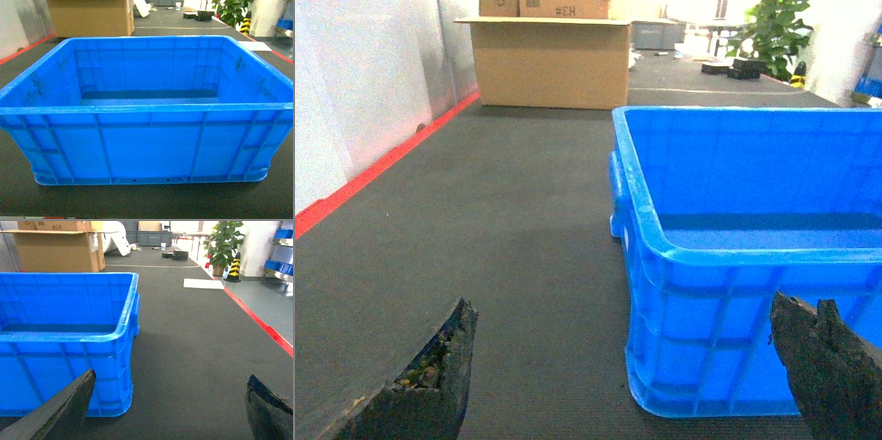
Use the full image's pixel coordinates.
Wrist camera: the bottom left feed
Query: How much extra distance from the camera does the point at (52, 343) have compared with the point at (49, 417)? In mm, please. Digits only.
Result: 165
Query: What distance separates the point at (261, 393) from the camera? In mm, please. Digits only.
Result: 85
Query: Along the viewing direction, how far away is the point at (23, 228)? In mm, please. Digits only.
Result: 1078
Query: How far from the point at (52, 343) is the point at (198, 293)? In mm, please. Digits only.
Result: 799
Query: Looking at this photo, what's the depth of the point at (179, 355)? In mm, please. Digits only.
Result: 473
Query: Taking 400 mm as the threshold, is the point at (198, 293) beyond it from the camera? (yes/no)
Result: yes
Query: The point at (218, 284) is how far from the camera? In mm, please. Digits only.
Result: 1029
